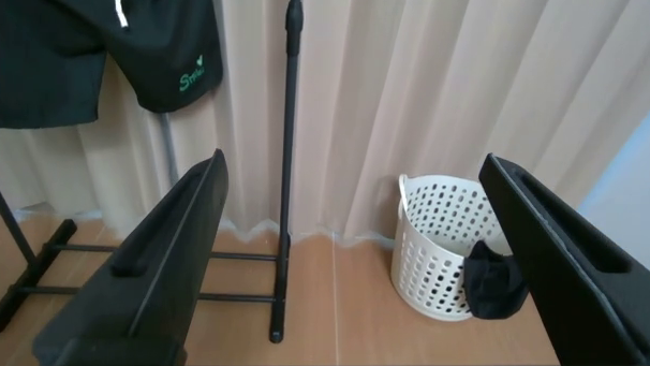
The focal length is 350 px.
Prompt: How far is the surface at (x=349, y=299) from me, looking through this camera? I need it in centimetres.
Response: 114.2 centimetres.

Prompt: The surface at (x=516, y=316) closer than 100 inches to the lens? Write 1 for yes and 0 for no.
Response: 1

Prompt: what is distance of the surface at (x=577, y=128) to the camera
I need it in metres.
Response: 1.032 metres, roughly.

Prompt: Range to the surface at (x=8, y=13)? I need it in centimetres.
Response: It's 53.4 centimetres away.

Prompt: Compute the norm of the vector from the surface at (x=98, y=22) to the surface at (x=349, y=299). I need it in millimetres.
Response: ~976 millimetres

